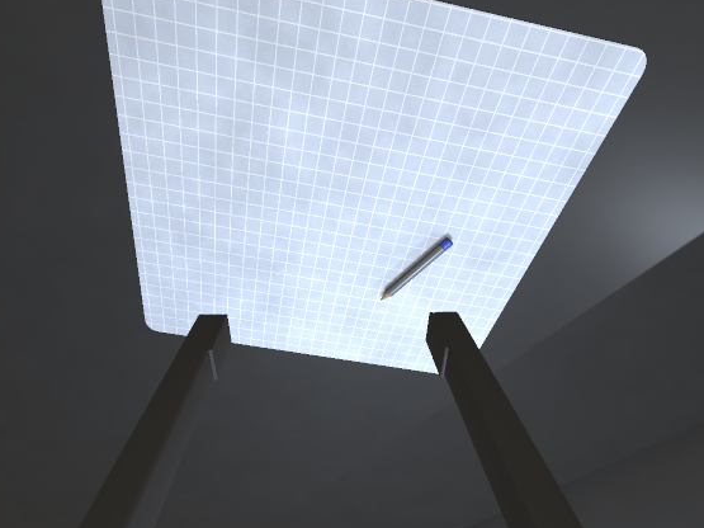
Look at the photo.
(1) Quick one: depth of the point at <228, 408>?
Solution: 48.9 cm
(2) Find the distance between the pen at pixel <417, 268> and the point at <376, 79>.
Solution: 17.5 cm
(3) The point at <376, 482> — depth?
Solution: 60.7 cm
(4) i need the depth for the pen at pixel <417, 268>
Solution: 35.3 cm
(5) How far away does the point at <651, 37> sit from the point where this was shot?
Solution: 25.9 cm
(6) What's the distance from my viewpoint to the point at <632, 17>?
Solution: 25.2 cm
(7) Need to know the nearer one: the point at <199, 182> or the point at <631, 410>.
Solution: The point at <199, 182>
